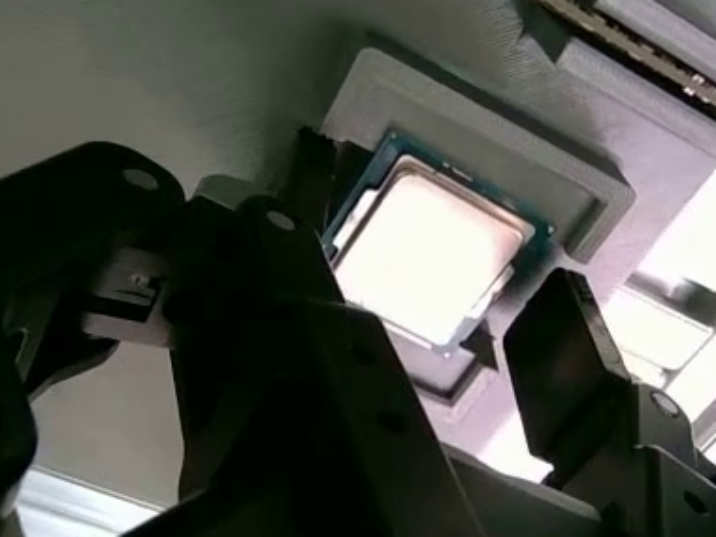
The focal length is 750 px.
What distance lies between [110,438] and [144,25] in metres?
0.103

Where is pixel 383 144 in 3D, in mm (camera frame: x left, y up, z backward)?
(-5, 22, -135)

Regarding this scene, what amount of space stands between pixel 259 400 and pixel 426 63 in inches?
2.86

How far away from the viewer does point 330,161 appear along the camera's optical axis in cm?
13.6

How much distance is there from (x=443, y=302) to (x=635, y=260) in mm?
45

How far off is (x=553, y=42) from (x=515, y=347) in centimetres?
6.1

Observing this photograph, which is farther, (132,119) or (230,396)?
(132,119)

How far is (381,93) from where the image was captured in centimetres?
13.0

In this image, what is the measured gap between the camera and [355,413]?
81 mm

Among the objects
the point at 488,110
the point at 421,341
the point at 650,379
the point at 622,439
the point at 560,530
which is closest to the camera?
the point at 560,530

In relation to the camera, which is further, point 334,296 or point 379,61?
point 379,61

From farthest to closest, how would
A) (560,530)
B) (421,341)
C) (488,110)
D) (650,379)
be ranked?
(650,379)
(421,341)
(488,110)
(560,530)

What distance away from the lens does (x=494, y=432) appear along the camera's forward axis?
0.612 feet

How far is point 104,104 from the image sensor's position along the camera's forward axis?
14.4 centimetres

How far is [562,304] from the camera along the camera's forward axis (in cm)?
14.1

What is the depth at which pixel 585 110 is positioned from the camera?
0.466ft

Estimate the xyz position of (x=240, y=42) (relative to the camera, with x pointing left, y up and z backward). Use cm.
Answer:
(2.1, 4.1, -13.7)

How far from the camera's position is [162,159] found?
14.9 cm

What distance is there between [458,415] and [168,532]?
10.6 cm

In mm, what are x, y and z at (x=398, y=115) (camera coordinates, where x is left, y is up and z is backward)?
(-7, 27, -133)

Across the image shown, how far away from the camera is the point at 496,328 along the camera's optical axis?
0.163m

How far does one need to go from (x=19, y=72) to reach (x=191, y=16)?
0.114 feet

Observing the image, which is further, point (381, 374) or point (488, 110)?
point (488, 110)
